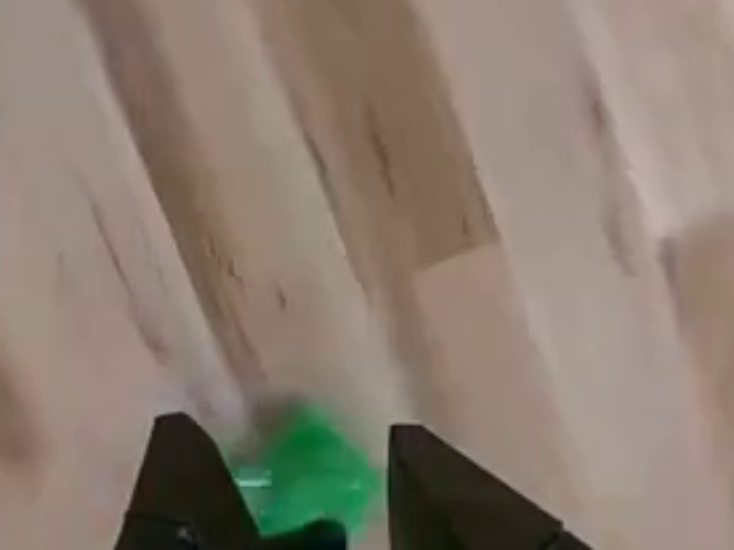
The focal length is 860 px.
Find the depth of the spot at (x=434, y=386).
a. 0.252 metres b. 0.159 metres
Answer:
a
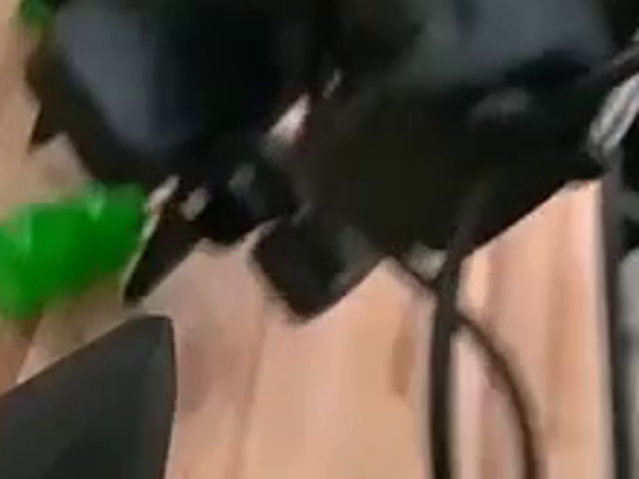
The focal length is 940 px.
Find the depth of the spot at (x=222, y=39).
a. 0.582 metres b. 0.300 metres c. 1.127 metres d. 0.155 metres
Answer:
b
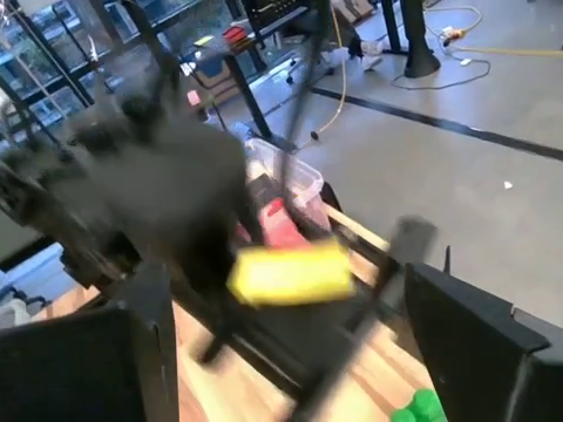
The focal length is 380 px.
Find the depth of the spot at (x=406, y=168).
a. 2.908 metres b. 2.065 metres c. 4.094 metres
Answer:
b
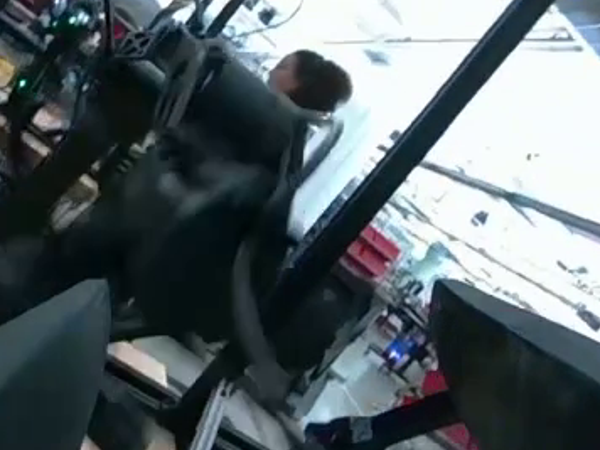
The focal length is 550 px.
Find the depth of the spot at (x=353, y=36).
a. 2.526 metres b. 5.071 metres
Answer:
b
